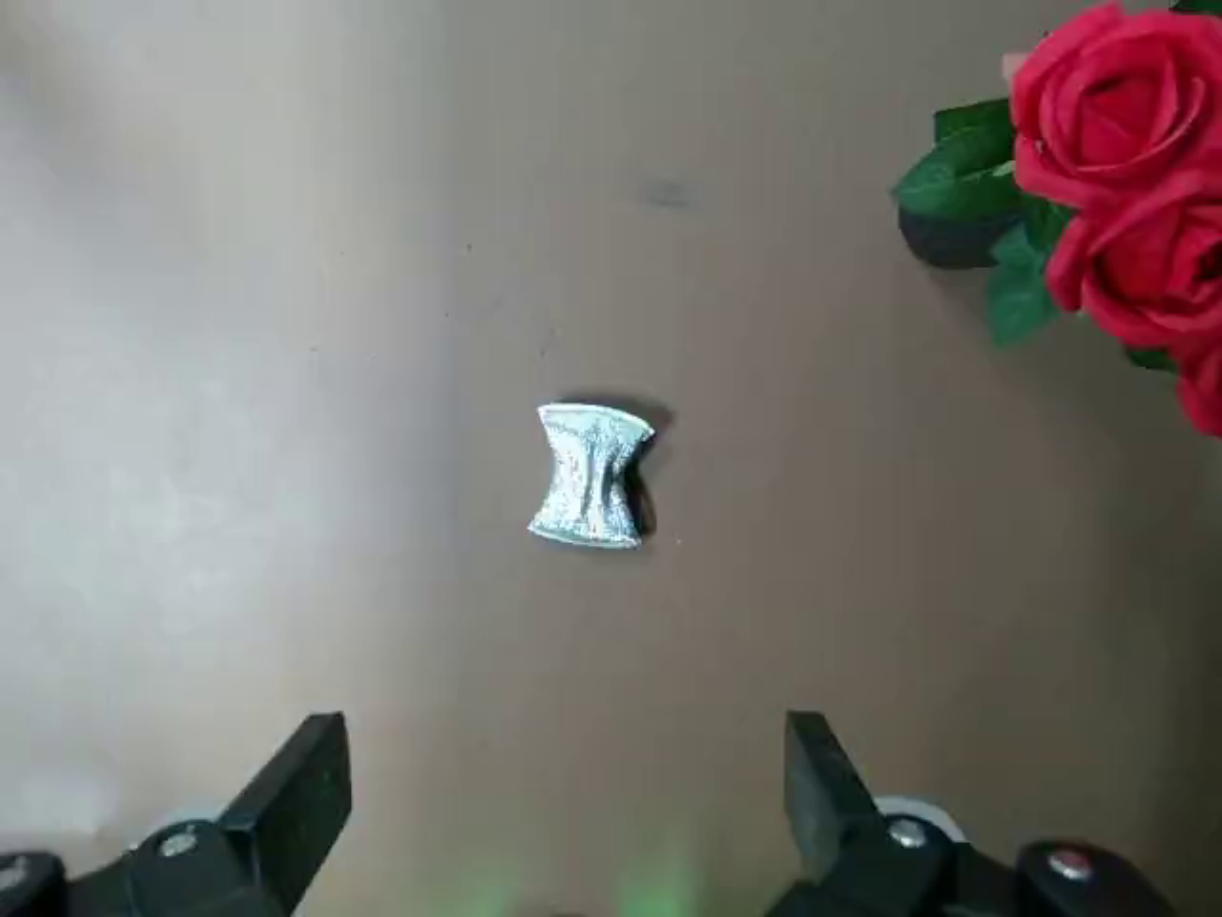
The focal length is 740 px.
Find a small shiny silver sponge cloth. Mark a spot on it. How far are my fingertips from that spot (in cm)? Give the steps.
Where the fingertips would meet: pixel (573, 720), depth: about 15.6 cm
Small shiny silver sponge cloth: pixel (596, 440), depth: about 60.2 cm
Ahead = object depth - fingertip depth = 60.2 - 15.6 = 44.6 cm
Right of the fingertips: about -0.5 cm
Down from the fingertips: about -7.2 cm
Distance = sqrt(ahead^2 + right^2 + down^2) = sqrt(44.6^2 + (-0.5)^2 + (-7.2)^2) = 45.2 cm
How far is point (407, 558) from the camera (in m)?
0.649
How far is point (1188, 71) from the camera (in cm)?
22.9
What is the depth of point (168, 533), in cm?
65.2
